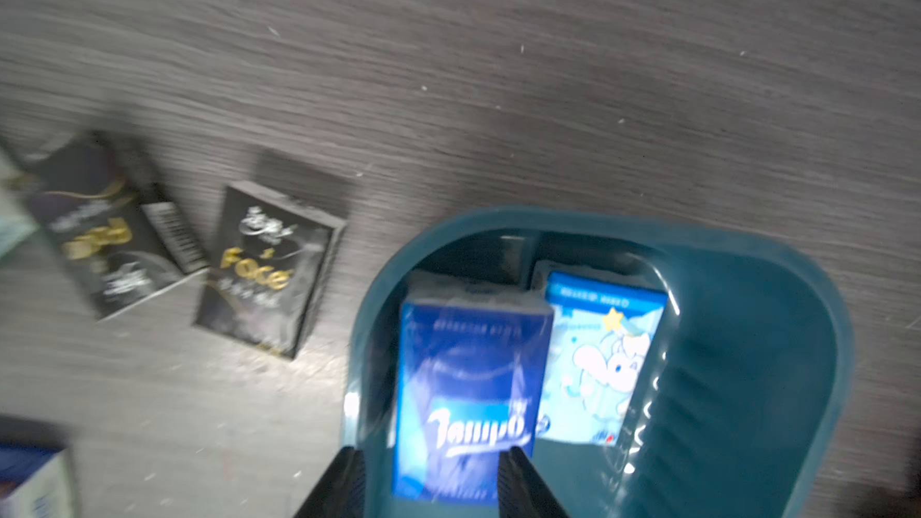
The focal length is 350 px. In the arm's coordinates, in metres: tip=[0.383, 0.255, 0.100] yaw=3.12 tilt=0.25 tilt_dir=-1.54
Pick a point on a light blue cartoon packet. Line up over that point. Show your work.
Light blue cartoon packet: at (599, 360)
Going straight down, the gripper lands at: (443, 404)
Gap right in the image ≈ 0.067 m
Gap up in the image ≈ 0.000 m
Image right, in the arm's axes = (cos(yaw), sin(yaw)) = (cos(3.12), sin(3.12)) = (-1.000, 0.022)
Image up, in the arm's axes = (-sin(yaw), cos(yaw)) = (-0.022, -1.000)
Move = gap right × image right + gap up × image up = 0.067 × (-1.000, 0.022) + 0.000 × (-0.022, -1.000) = (-0.067, 0.001) m
Goal = tip + move = (0.383, 0.255) + (-0.067, 0.001) = (0.316, 0.256) m
Length of the move = √((-0.067)² + 0.001²) = 0.067 m
Lined up already (within 0.02 m)? 0.067 ≥ 0.02, so no
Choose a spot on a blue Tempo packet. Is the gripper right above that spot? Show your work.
Blue Tempo packet: at (470, 381)
Going straight down, the gripper lands at: (443, 404)
Gap right in the image ≈ 0.010 m
Gap up in the image ≈ 0.007 m
Image right, in the arm's axes = (cos(yaw), sin(yaw)) = (cos(3.12), sin(3.12)) = (-1.000, 0.022)
Image up, in the arm's axes = (-sin(yaw), cos(yaw)) = (-0.022, -1.000)
Move = gap right × image right + gap up × image up = 0.010 × (-1.000, 0.022) + 0.007 × (-0.022, -1.000) = (-0.010, -0.007) m
Goal = tip + move = (0.383, 0.255) + (-0.010, -0.007) = (0.373, 0.248) m
Length of the move = √((-0.010)² + (-0.007)²) = 0.012 m
Lined up (within 0.02 m)? 0.012 < 0.02, so yes
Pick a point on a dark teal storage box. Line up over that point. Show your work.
Dark teal storage box: at (766, 381)
Going straight down, the gripper lands at: (443, 404)
Gap right in the image ≈ 0.124 m
Gap up in the image ≈ 0.001 m
Image right, in the arm's axes = (cos(yaw), sin(yaw)) = (cos(3.12), sin(3.12)) = (-1.000, 0.022)
Image up, in the arm's axes = (-sin(yaw), cos(yaw)) = (-0.022, -1.000)
Move = gap right × image right + gap up × image up = 0.124 × (-1.000, 0.022) + 0.001 × (-0.022, -1.000) = (-0.124, 0.002) m
Goal = tip + move = (0.383, 0.255) + (-0.124, 0.002) = (0.259, 0.257) m
Length of the move = √((-0.124)² + 0.002²) = 0.124 m
Lined up already (within 0.02 m)? 0.124 ≥ 0.02, so no
